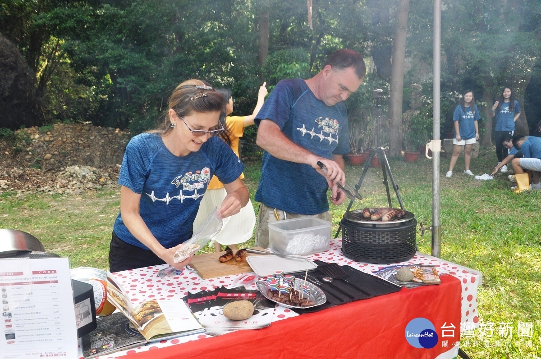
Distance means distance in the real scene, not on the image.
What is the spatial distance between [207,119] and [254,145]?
9.17 metres

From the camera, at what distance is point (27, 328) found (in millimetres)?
1144

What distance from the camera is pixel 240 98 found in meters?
10.7

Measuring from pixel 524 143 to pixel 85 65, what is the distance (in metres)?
10.6

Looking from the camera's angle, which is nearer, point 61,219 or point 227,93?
point 227,93

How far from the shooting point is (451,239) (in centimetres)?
473

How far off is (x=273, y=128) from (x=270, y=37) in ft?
32.5

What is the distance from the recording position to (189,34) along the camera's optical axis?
1018 centimetres

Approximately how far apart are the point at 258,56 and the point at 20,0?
6.08m

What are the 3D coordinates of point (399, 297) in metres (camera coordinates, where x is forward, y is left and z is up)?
(1.58, -0.49, -0.45)

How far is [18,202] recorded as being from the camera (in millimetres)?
7570

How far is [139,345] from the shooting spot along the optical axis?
4.12 ft

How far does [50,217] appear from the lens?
21.8 ft

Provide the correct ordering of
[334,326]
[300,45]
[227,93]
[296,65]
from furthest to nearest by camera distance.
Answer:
[300,45] → [296,65] → [227,93] → [334,326]

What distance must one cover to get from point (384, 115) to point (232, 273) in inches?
358

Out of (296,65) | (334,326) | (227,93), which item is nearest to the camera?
(334,326)

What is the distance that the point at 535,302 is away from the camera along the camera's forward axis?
10.5ft

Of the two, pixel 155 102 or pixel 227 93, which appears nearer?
pixel 227 93

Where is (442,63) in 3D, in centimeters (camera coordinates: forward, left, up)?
(1066, -444, 299)

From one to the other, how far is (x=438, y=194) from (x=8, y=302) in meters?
2.03

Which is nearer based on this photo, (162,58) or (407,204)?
(407,204)

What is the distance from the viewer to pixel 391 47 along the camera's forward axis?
10555 mm

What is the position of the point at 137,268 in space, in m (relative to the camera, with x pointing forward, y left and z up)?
(2.16, 0.70, -0.46)
